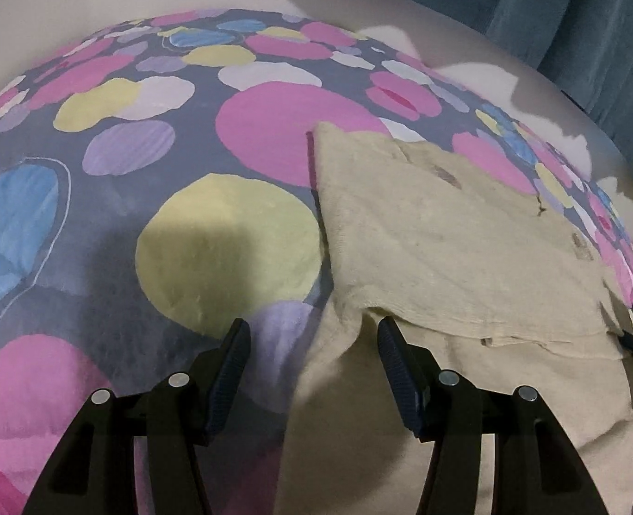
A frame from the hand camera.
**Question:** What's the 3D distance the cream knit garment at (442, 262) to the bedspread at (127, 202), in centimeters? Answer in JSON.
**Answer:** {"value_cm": 18.6}

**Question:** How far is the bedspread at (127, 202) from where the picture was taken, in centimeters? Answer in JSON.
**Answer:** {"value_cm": 13.4}

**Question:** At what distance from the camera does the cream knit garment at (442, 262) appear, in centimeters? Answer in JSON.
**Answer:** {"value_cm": 15.5}

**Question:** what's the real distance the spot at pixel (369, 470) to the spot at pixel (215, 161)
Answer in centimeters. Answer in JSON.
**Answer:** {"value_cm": 18.8}

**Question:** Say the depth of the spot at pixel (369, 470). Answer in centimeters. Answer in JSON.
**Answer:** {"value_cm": 8.3}

